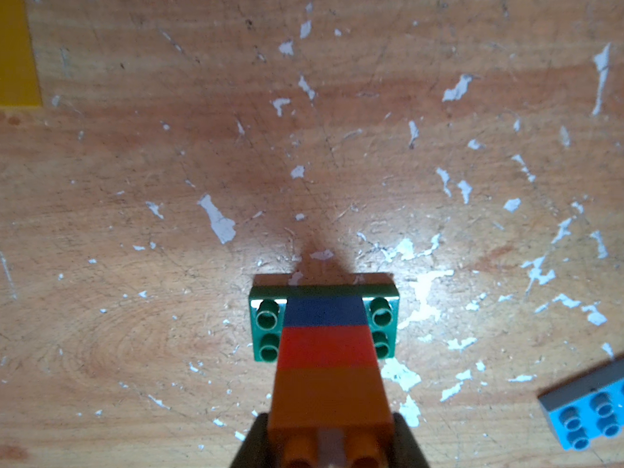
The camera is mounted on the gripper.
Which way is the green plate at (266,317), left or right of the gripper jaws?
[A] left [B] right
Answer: A
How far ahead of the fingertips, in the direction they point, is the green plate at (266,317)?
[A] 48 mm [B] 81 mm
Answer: A
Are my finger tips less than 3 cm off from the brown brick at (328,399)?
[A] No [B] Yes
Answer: B
